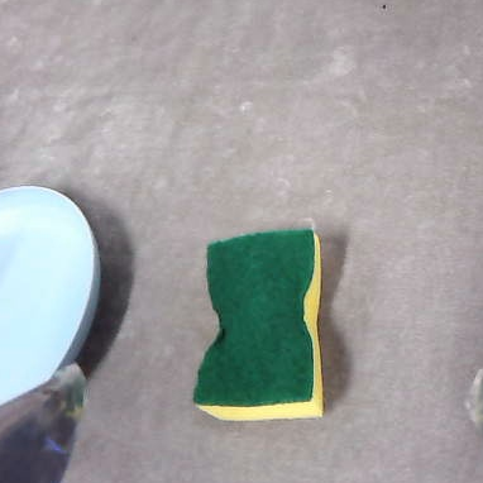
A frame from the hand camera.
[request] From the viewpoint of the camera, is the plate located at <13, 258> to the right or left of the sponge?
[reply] left
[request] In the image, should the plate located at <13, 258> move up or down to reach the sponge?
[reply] down
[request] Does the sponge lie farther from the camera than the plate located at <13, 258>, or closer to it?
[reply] closer
